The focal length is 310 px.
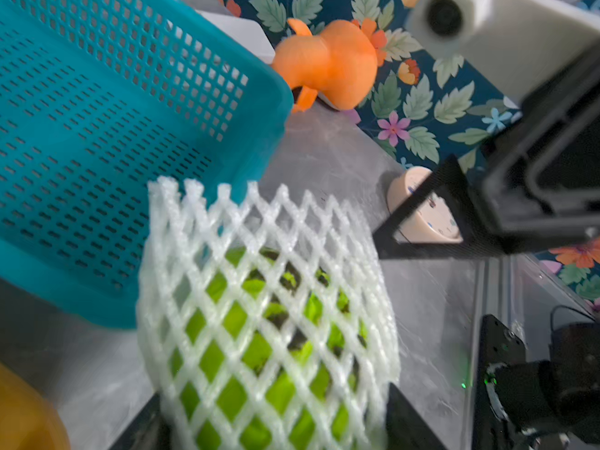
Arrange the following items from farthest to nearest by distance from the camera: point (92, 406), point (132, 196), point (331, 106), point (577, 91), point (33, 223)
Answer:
point (331, 106) → point (132, 196) → point (33, 223) → point (92, 406) → point (577, 91)

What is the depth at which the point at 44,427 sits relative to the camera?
0.149 m

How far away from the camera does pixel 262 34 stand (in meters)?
0.427

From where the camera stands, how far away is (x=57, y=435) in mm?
150

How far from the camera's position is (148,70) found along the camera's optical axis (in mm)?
326

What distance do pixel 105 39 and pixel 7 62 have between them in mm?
91

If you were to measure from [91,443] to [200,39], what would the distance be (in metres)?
0.323

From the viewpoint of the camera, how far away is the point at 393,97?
21.95 inches

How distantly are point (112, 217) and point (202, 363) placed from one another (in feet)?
0.802

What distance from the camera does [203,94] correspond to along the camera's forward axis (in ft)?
1.068

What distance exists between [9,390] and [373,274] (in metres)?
0.187

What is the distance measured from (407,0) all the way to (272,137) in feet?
1.219

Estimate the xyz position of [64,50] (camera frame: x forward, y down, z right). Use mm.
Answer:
(318, -178, -256)

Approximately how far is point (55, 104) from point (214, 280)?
32.7 centimetres

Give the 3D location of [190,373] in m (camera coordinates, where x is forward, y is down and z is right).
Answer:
(0.065, 0.030, -0.024)

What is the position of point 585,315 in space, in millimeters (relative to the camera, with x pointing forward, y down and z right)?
(612, 159, 539)

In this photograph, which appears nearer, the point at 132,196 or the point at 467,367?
the point at 132,196

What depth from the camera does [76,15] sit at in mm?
297

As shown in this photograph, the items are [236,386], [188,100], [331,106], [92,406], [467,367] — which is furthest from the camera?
[331,106]

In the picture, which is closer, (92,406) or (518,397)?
(92,406)

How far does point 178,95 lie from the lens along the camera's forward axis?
0.329 metres

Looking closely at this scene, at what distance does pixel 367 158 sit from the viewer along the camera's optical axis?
522 mm
